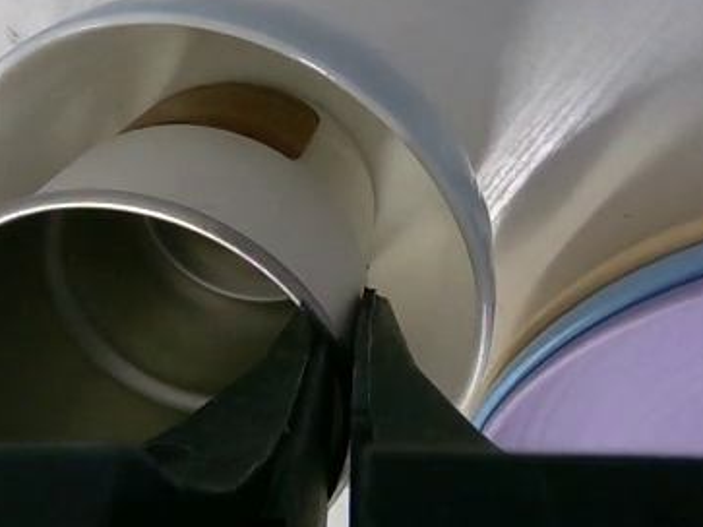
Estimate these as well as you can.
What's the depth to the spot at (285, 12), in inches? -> 7 inches
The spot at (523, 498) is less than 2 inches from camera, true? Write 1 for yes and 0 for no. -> 1
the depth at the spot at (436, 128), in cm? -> 18 centimeters
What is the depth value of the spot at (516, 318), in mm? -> 219 millimeters
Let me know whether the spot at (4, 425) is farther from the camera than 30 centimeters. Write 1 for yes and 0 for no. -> 0
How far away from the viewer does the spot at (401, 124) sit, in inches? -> 7 inches
